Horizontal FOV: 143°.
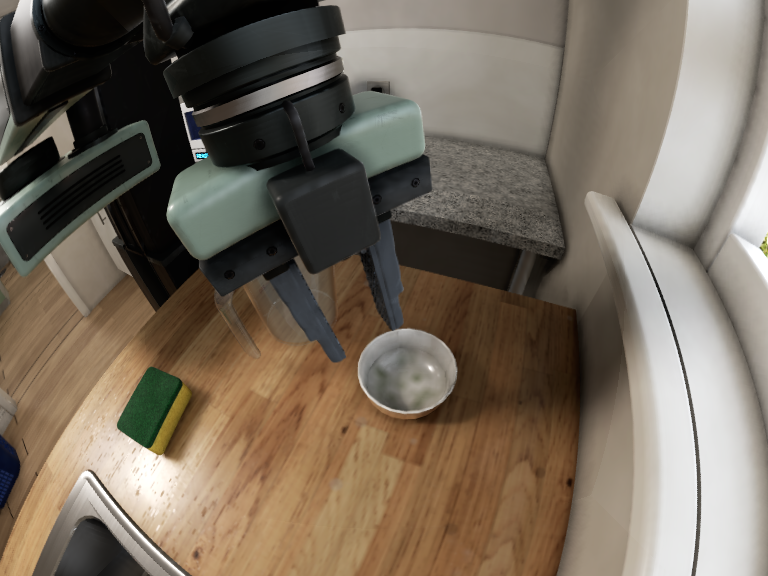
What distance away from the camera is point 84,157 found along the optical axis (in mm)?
239

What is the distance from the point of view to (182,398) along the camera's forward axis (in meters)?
0.289

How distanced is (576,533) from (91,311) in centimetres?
283.1

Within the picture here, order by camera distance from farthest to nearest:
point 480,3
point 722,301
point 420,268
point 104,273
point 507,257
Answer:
point 104,273, point 420,268, point 507,257, point 480,3, point 722,301

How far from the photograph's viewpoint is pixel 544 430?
0.277m

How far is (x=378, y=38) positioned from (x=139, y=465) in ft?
3.969

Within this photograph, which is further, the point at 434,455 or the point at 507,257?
the point at 507,257

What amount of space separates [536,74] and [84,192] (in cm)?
111.0

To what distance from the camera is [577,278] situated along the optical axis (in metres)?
0.421

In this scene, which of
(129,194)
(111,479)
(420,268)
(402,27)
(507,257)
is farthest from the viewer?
(420,268)

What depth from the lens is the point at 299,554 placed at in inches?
7.66

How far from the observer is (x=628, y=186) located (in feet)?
0.886

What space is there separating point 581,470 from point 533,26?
1062mm

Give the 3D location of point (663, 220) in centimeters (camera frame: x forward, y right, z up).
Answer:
(23.3, 30.8, 7.4)

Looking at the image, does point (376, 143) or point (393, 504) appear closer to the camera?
point (376, 143)

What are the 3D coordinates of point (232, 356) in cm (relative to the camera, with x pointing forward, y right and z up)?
(35.3, -19.4, -8.8)

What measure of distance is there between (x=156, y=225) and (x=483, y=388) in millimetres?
626

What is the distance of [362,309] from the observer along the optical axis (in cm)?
41.0

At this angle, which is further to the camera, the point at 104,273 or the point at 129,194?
the point at 104,273

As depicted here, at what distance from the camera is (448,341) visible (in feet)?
1.212

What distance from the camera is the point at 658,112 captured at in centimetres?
18.8

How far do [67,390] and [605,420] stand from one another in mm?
2454

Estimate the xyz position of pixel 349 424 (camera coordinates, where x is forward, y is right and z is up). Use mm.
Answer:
(295, -36, -141)
